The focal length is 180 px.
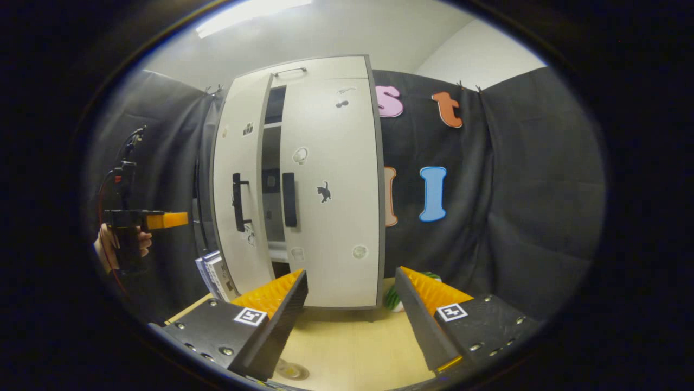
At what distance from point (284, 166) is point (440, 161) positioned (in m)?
0.78

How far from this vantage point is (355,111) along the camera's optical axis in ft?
1.38

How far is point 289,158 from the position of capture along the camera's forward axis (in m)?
0.42

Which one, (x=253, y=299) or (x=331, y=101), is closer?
(x=253, y=299)

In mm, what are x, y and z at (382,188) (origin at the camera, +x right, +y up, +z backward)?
(89, 32, -436)

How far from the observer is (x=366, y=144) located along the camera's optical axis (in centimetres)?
42.5

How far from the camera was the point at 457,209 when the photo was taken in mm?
835

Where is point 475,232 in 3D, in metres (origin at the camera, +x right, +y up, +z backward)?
(0.790, -0.227, -0.849)

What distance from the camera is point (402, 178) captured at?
0.82 m

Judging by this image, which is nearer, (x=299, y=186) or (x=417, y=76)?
(x=299, y=186)

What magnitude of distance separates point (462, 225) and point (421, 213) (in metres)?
0.29

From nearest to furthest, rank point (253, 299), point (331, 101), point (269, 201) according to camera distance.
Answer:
point (253, 299) < point (331, 101) < point (269, 201)

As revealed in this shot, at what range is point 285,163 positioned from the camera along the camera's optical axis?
0.42 meters

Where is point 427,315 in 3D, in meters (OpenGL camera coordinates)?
(0.045, -0.074, -0.070)

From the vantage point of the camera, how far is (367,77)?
41.6 centimetres

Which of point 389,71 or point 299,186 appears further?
point 389,71

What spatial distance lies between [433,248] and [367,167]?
73.0 cm

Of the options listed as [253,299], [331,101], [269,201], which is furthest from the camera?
[269,201]

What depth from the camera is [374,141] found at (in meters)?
0.42

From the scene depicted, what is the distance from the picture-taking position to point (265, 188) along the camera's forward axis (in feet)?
2.31

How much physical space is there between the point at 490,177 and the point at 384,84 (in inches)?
35.60

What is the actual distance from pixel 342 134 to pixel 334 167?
103 mm

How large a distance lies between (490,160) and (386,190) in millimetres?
752
